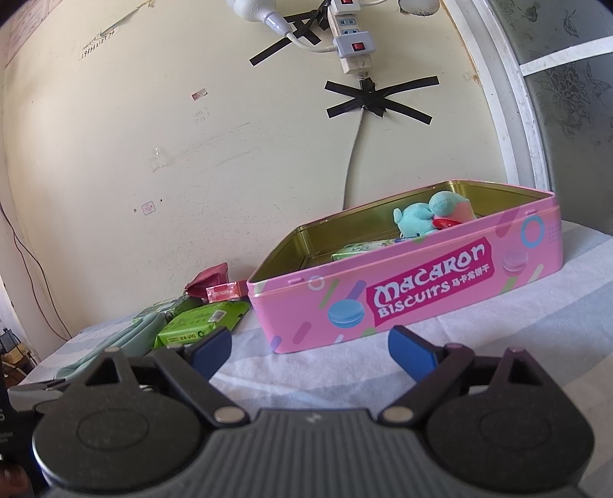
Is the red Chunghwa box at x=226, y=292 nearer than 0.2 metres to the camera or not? no
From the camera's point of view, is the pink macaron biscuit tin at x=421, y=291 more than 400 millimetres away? no
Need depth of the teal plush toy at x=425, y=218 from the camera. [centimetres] Somewhere near 34.5 centimetres.
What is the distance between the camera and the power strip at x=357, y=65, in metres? I'd say 0.417 metres.
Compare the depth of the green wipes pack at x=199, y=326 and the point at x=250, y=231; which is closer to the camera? It looks like the green wipes pack at x=199, y=326 is nearer.
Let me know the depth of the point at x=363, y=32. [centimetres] Its depth is about 36.9 centimetres.
